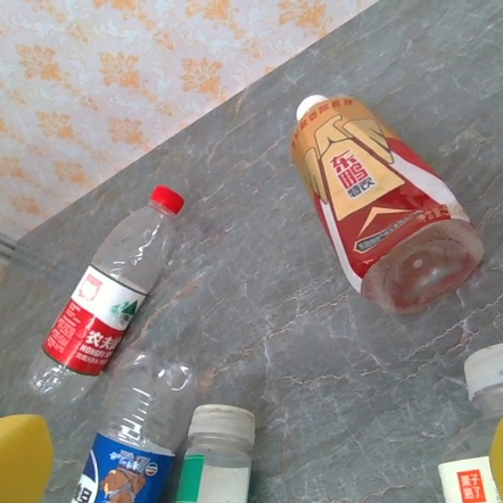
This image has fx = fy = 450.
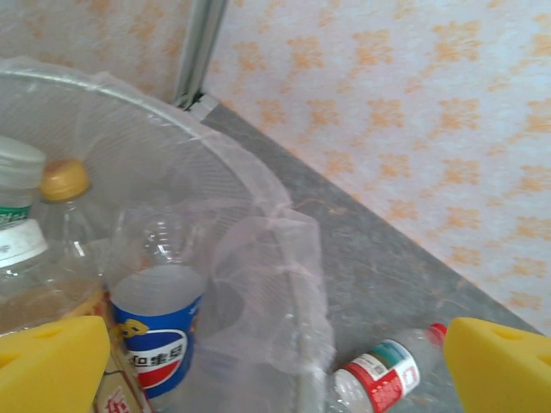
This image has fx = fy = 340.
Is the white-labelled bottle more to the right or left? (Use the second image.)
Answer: Right
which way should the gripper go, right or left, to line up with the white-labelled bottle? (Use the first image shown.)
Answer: Left
